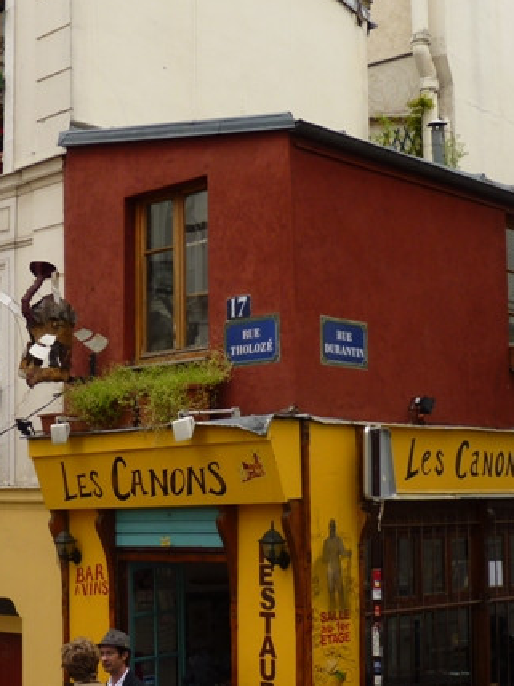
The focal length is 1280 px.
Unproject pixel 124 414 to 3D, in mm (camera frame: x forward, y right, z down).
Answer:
(10578, -1103, 599)

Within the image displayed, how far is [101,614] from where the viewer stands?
35.8 feet

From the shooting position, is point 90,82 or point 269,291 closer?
point 269,291

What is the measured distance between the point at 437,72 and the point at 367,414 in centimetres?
848

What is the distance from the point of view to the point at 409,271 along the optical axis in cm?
1096

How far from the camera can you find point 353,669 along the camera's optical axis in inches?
386

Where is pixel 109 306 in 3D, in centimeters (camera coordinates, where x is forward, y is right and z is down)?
(1112, -128, -32)

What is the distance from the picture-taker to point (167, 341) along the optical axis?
10822mm

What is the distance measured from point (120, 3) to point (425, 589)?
20.6 feet

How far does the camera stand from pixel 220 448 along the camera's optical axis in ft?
31.7

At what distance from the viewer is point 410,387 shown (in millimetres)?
10810

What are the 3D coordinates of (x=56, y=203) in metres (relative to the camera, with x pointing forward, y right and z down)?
(11.81, -1.85, -1.29)

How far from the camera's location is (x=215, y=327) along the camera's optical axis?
1021 centimetres

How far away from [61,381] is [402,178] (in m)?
3.40

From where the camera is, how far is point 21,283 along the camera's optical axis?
1217 centimetres

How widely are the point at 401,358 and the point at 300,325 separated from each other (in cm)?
138

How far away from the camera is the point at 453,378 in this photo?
11322 millimetres

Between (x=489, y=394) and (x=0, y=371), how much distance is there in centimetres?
468

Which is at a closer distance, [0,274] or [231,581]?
[231,581]

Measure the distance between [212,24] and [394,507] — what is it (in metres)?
5.76

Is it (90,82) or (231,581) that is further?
(90,82)
